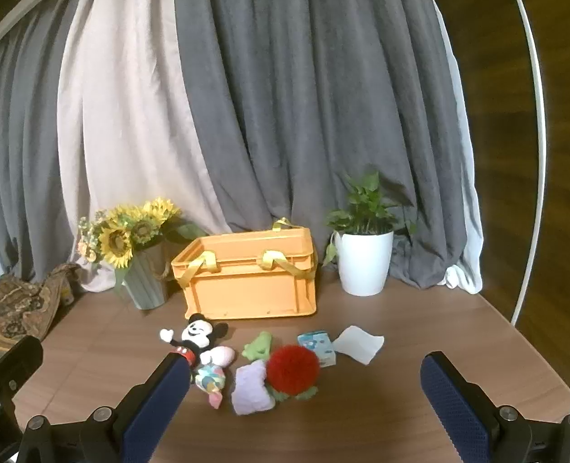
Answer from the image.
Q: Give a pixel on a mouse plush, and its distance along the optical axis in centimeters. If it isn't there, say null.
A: (197,336), 45.6 centimeters
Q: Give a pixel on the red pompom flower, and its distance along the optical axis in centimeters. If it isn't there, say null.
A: (293,368), 34.6 centimeters
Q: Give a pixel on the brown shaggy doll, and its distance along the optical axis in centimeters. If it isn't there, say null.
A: null
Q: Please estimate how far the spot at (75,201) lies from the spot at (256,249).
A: roughly 62.1 centimeters
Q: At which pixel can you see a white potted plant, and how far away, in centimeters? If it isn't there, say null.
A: (364,254), 58.0 centimeters
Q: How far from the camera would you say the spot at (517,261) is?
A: roughly 42.0 centimeters
